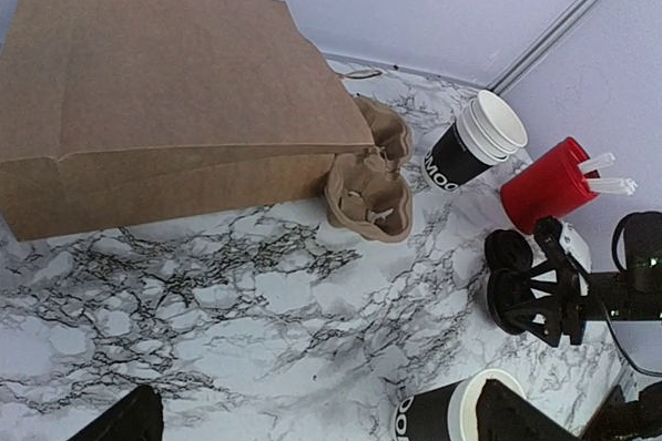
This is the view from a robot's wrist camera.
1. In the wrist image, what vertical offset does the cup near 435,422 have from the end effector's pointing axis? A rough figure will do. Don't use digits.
Down one hundred sixty-nine millimetres
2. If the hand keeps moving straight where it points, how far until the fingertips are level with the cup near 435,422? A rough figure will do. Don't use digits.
One hundred one millimetres
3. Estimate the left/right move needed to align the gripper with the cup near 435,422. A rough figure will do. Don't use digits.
Right ninety-four millimetres
